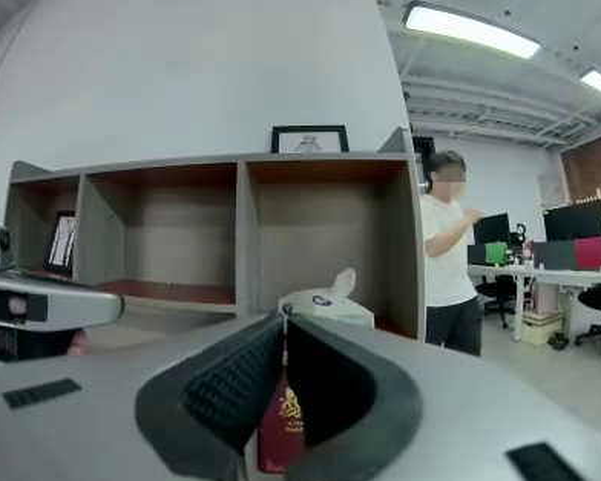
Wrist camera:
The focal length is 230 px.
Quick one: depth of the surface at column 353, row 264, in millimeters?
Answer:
442 mm
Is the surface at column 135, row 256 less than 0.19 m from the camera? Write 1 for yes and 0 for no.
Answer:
0
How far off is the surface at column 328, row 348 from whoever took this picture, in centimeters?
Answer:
7.7 cm
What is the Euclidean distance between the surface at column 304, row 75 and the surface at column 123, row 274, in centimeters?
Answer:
60.8 cm
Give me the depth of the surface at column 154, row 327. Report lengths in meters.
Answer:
0.435 m
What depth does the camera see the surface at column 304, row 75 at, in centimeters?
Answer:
44.9 cm
